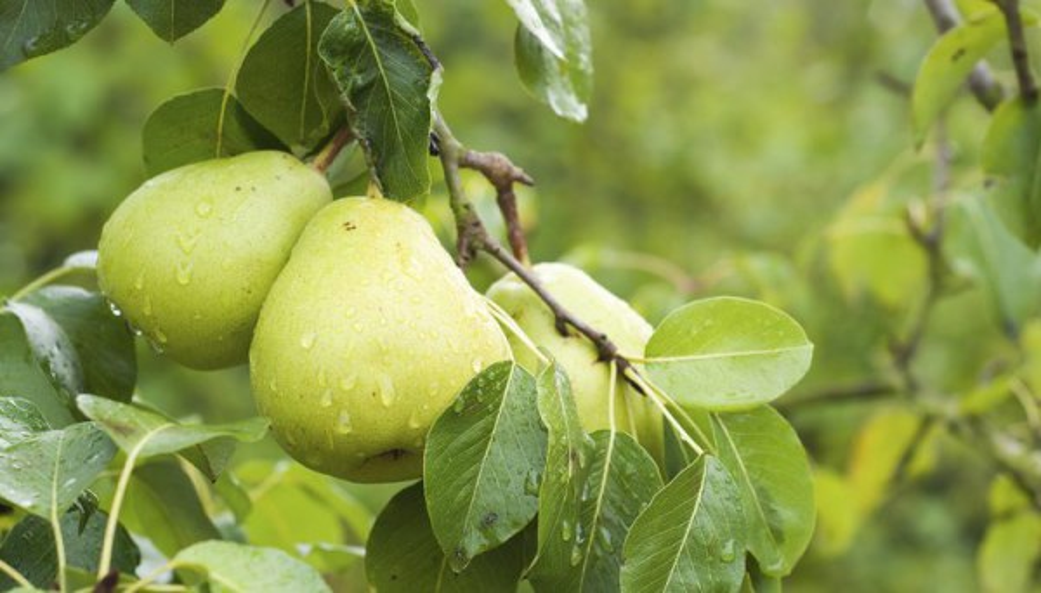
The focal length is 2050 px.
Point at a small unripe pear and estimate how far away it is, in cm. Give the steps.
Pixel: (368, 340)
Endpoints: (337, 475), (399, 205)
Apparent size = √((399 − 337)² + (475 − 205)²) = 277 px
Physical size ≈ 7.7 cm
Depth = focal length × physical size ÷ apparent size = 2050 × 7.7 ÷ 277 = 57.0 cm
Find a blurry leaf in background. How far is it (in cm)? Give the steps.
Pixel: (202, 130)
Endpoints: (144, 137), (261, 125)
Apparent size = √((261 − 144)² + (137 − 125)²) = 118 px
Physical size ≈ 3.8 cm
Depth = focal length × physical size ÷ apparent size = 2050 × 3.8 ÷ 118 = 66.0 cm
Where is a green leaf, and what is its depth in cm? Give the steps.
Pixel: (559, 477)
Endpoints: (554, 586), (563, 370)
Apparent size = √((563 − 554)² + (586 − 370)²) = 216 px
Physical size ≈ 6.0 cm
Depth = focal length × physical size ÷ apparent size = 2050 × 6.0 ÷ 216 = 56.9 cm
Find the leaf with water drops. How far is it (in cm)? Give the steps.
Pixel: (484, 463)
Endpoints: (457, 571), (509, 361)
Apparent size = √((509 − 457)² + (571 − 361)²) = 216 px
Physical size ≈ 6.0 cm
Depth = focal length × physical size ÷ apparent size = 2050 × 6.0 ÷ 216 = 56.9 cm
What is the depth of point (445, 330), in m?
0.573
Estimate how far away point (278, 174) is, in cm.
62.3
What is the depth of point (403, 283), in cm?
57.7
